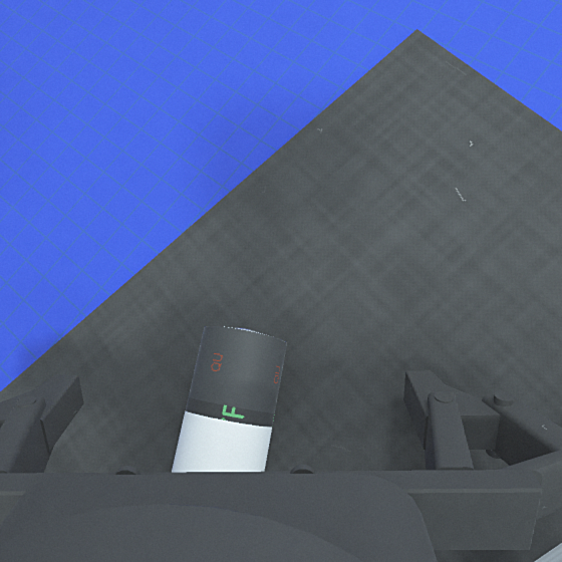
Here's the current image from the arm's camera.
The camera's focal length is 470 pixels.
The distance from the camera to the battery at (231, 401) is 13 centimeters.
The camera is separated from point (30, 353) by 17 centimeters.
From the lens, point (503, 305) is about 14 centimeters away.
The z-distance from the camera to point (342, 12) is 19 centimeters.
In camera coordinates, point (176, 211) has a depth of 18 centimeters.
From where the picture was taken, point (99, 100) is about 20 centimeters away.
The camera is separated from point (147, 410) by 16 centimeters.
